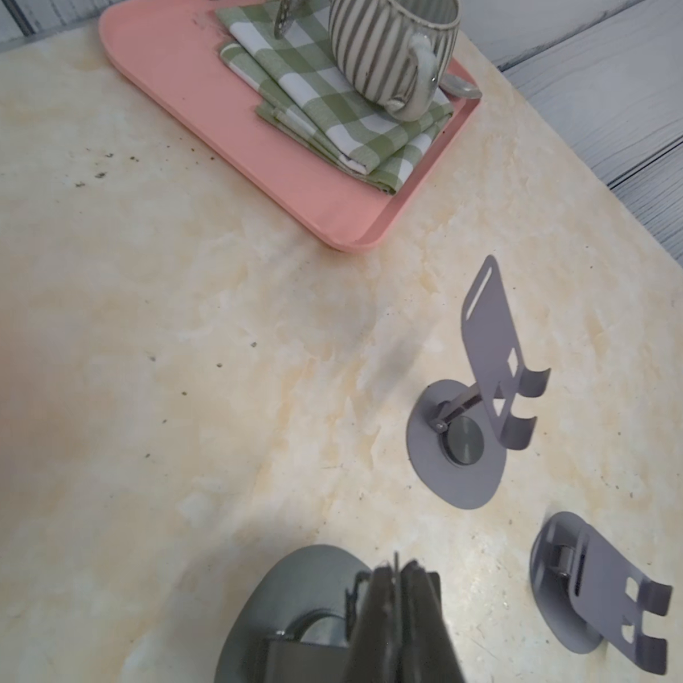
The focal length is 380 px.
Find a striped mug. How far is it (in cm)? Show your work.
Pixel: (389, 47)
Edges: (335, 60), (449, 60)
Apparent span = 449 - 335 = 114 px
Physical span: about 9.0 cm
Distance = focal length * physical span / apparent span = 380 * 9.0 / 114 = 30.0 cm
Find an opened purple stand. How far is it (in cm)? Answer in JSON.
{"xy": [491, 355], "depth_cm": 19.4}
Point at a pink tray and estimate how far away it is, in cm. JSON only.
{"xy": [183, 87], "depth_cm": 25.5}
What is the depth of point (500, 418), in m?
0.206
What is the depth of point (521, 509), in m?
0.280
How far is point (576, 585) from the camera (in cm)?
25.8
